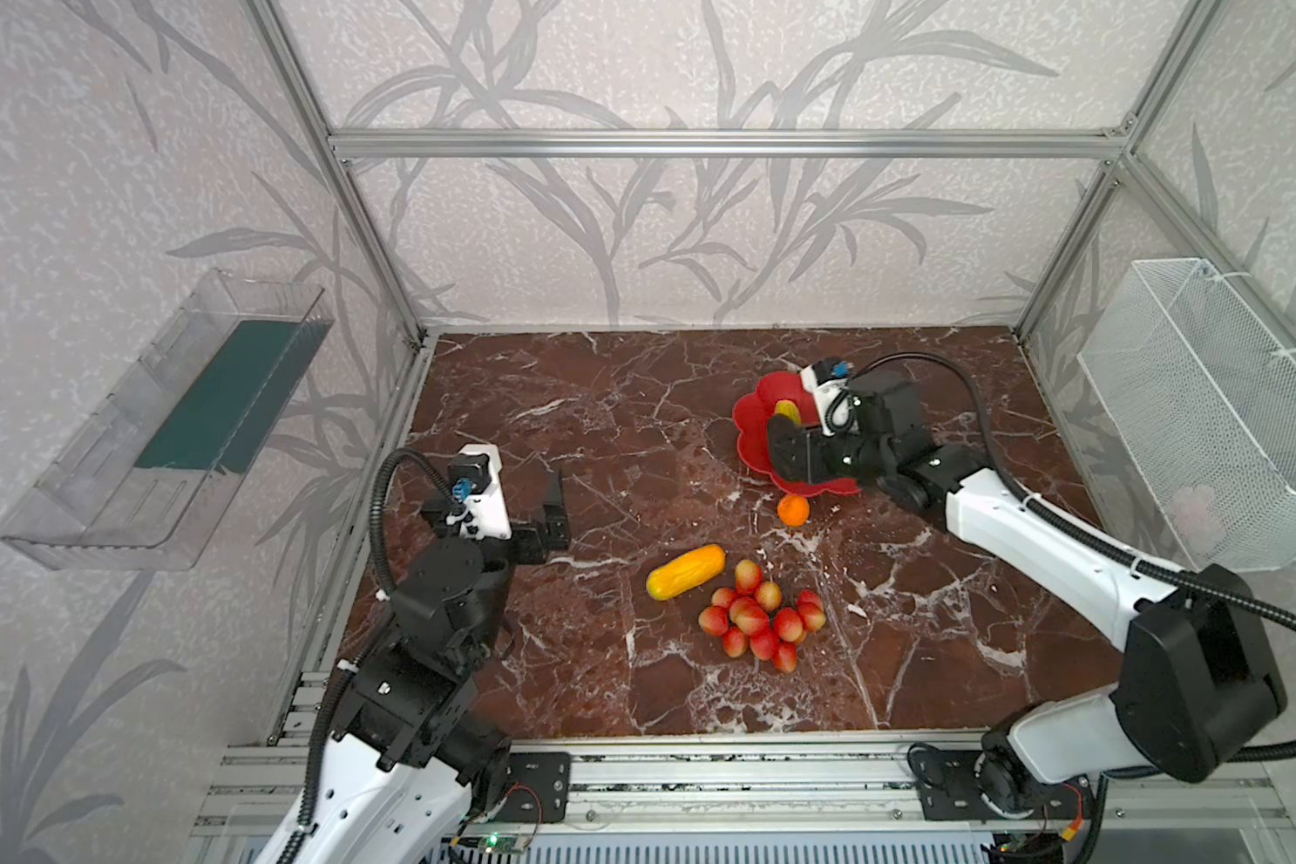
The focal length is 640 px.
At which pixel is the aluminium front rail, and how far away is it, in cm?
(818, 784), 76.9 cm
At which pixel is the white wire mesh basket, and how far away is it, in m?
(1235, 475), 0.788 m
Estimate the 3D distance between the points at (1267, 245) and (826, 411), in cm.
56.7
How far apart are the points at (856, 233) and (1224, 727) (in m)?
0.856
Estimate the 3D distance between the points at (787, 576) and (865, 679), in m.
0.164
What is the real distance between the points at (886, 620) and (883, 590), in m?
0.042
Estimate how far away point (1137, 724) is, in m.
0.465
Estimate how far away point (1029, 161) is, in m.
1.017
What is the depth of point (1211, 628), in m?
0.473
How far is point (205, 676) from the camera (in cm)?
75.4
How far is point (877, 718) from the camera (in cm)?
80.9
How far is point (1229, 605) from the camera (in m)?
0.444
